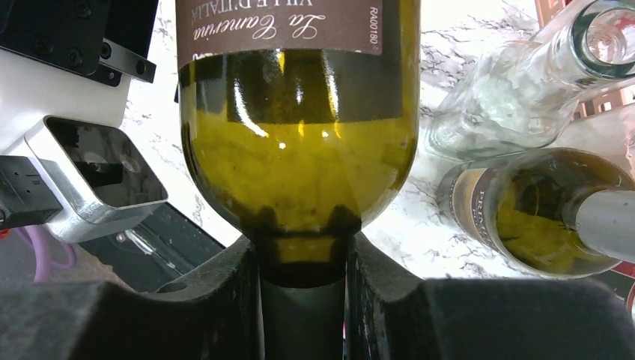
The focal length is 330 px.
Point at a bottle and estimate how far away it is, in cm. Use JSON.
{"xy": [298, 67], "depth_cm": 7.9}
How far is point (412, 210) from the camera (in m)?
0.37
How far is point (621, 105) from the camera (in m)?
0.26
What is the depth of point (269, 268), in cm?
10.9
